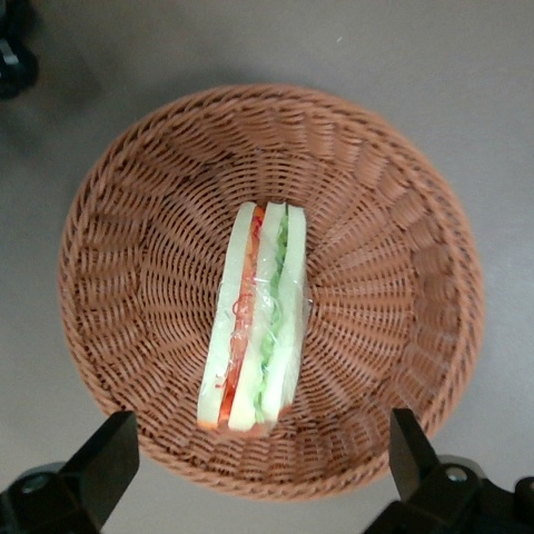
Query: Relative to my fingertips, how far to the side is the basket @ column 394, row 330 (inches)? Round it. Return JSON. Positive means right.
Result: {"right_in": 3}
Query: Is the gripper going to be short of the basket even after moving 9 inches in the direction it points? Return JSON.
Result: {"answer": false}
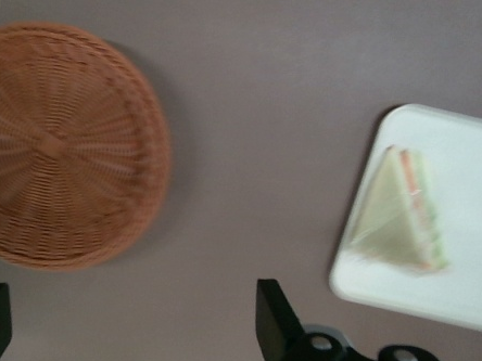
Query: Relative to my fingertips, how far to the side is the basket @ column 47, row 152 (inches)? Round it. Return JSON. Use signs: + is right.
Result: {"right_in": -7}
Query: Is the gripper going to be short of the basket even after moving 9 inches in the direction it points? Return JSON.
Result: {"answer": true}
